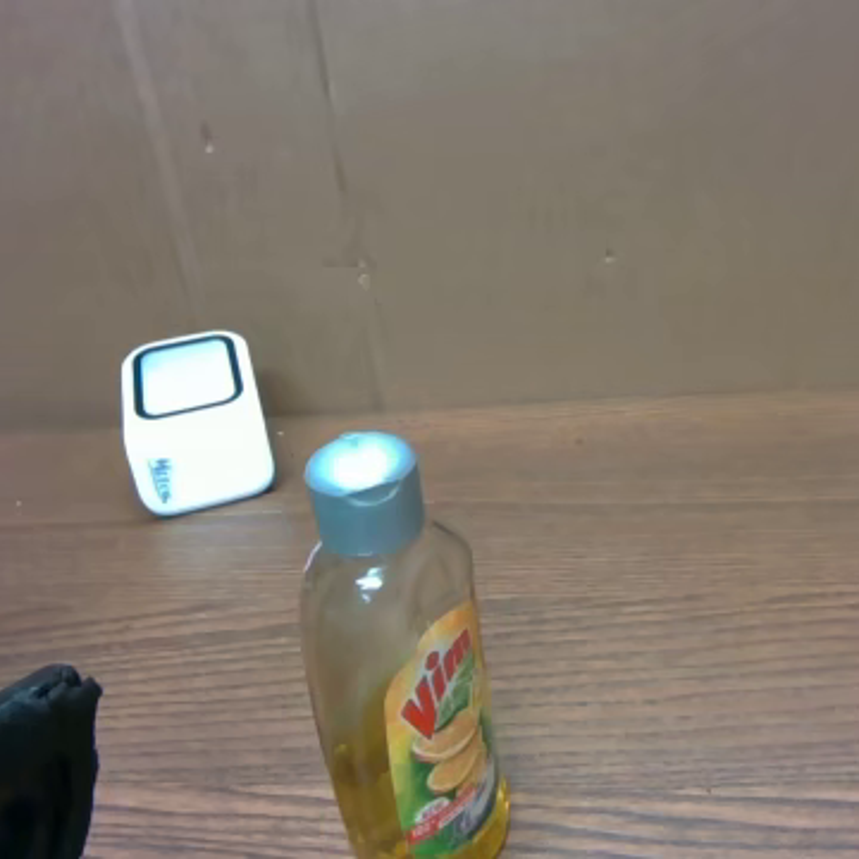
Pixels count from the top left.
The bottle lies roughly 13.3 cm from the fingertips.
